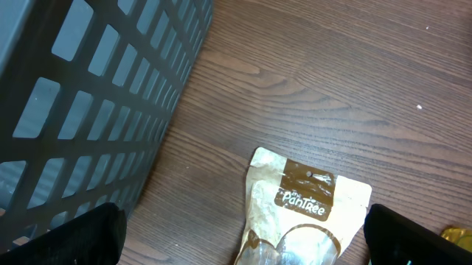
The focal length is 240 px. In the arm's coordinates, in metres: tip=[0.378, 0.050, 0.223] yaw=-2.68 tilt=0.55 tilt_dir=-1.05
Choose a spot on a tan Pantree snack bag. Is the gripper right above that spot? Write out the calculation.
Tan Pantree snack bag: at (307, 205)
Going straight down, the gripper lands at: (242, 174)
Offset right in the image ~ 0.082 m
Offset up in the image ~ -0.035 m
Image right, in the arm's axes = (cos(yaw), sin(yaw)) = (cos(-2.68), sin(-2.68)) = (-0.895, -0.445)
Image up, in the arm's axes = (-sin(yaw), cos(yaw)) = (0.445, -0.895)
Move = offset right * image right + offset up * image up = 0.082 * (-0.895, -0.445) + (-0.035) * (0.445, -0.895) = (-0.089, -0.005) m
Goal = tip + move = (0.378, 0.050) + (-0.089, -0.005) = (0.289, 0.045) m
Length of the move = sqrt((-0.089)**2 + (-0.005)**2) = 0.089 m
Lined up (within 0.02 m)? 0.089 >= 0.02, so no
